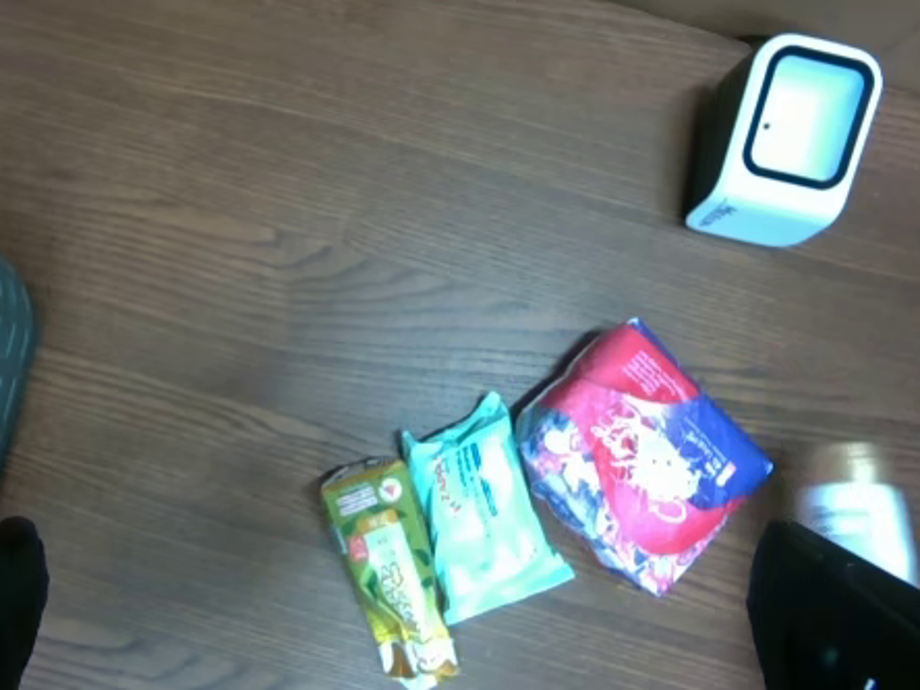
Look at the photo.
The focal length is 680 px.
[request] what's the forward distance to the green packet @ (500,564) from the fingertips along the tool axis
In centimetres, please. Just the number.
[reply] 24.8
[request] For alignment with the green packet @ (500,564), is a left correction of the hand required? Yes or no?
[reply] No
